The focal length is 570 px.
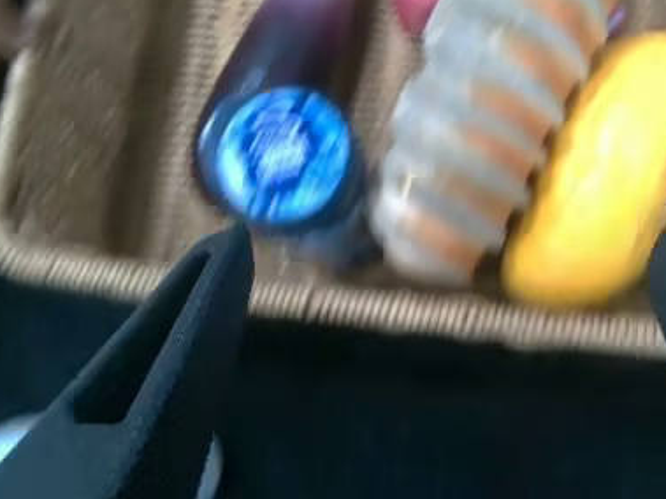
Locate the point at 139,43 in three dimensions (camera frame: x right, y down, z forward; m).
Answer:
(-0.095, -0.103, 0.305)

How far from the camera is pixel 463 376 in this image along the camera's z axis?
250 millimetres

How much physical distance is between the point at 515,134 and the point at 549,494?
6.09 inches

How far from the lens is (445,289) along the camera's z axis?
23.0cm

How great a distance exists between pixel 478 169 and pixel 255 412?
15.4cm

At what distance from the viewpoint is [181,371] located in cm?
10.3

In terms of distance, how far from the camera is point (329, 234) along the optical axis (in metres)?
0.21

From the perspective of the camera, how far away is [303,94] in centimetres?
19.1

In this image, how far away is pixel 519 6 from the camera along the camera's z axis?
18.0 centimetres

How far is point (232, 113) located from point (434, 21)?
0.07 meters

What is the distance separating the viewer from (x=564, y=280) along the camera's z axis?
0.661ft

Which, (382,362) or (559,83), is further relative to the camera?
(382,362)

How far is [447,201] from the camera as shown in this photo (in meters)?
0.20

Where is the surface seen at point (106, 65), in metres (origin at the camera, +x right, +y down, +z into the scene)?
(-0.105, -0.086, 0.287)

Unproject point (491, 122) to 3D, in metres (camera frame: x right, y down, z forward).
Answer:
(0.053, -0.043, 0.189)

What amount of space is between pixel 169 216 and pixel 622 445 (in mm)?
236

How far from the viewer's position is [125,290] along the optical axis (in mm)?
219

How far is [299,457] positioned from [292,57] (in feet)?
0.58

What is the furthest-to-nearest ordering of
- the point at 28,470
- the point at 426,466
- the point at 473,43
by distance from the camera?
the point at 426,466 > the point at 473,43 > the point at 28,470

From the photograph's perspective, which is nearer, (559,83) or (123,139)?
(559,83)

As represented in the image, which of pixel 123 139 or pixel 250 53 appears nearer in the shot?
pixel 250 53

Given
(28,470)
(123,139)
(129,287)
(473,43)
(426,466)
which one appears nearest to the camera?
(28,470)

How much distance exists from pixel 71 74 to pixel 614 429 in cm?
28.2
